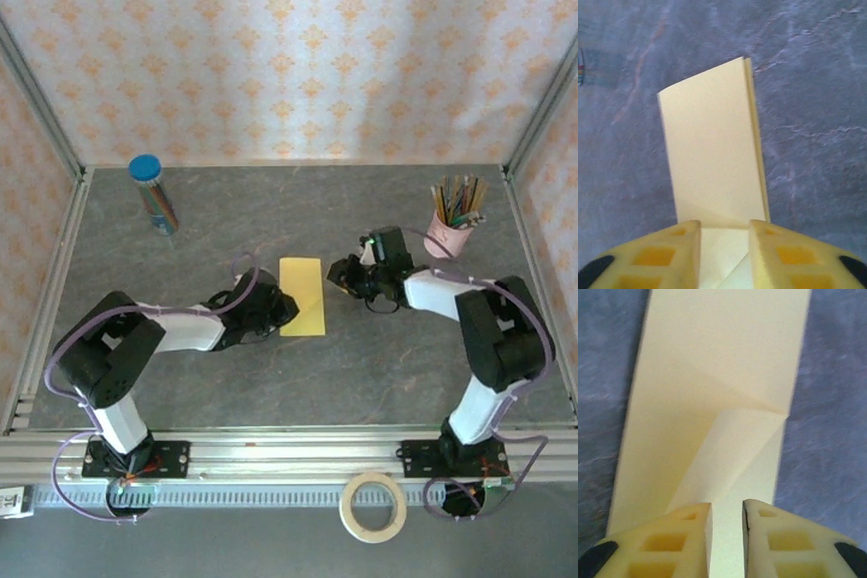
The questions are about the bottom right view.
### How far ahead of your fingertips is the sheet at (722, 354), counting only the way the gripper faces?
Looks like 5.2 centimetres.

### in the cam frame, jaws up or down toward the sheet at (722, 354)
Nudge it up.

### The sheet at (722, 354), left or right of the fingertips, and how much?
That's 0.3 centimetres to the left.

